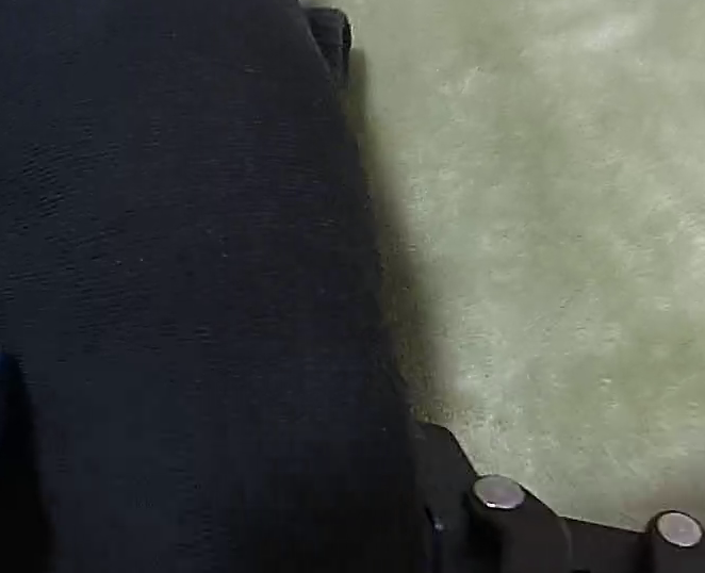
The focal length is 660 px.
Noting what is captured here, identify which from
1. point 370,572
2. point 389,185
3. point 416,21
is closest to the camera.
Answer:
point 370,572

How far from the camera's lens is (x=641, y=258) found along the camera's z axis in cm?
14.4

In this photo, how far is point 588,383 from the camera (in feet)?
0.440

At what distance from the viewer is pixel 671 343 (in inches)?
5.25

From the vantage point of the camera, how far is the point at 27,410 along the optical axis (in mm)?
86

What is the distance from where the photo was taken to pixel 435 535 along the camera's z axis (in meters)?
0.076

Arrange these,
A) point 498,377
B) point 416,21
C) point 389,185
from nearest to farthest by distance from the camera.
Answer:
point 498,377 < point 389,185 < point 416,21

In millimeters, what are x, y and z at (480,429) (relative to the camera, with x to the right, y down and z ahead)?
(28, 30, 135)

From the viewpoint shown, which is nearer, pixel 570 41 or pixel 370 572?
pixel 370 572

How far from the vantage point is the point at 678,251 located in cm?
14.2

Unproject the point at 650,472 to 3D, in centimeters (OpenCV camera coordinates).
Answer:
(6.3, 3.9, 12.3)

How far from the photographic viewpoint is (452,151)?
0.168m

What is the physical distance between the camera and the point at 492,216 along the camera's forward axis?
15.7cm

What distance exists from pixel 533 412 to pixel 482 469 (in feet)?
0.050

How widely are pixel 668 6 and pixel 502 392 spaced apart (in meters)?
0.129

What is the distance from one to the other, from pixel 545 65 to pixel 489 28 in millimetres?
23

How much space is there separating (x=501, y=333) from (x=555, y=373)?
0.050 feet

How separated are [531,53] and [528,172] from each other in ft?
0.135

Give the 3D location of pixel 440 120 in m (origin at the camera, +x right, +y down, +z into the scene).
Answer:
(0.025, -0.043, 0.173)

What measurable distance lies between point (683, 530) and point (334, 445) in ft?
0.161

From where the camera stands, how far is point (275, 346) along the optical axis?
0.274 ft

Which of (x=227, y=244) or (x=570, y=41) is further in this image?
(x=570, y=41)

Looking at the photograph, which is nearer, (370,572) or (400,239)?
(370,572)
